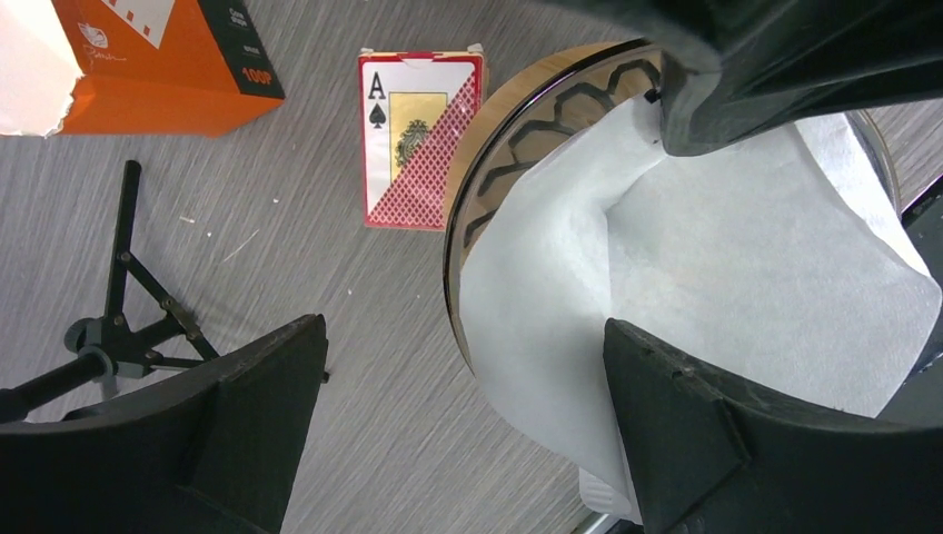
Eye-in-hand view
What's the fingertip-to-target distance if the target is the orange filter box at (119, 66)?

approximately 155 mm

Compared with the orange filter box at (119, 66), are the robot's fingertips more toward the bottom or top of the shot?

bottom

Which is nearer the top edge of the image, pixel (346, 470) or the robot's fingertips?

the robot's fingertips

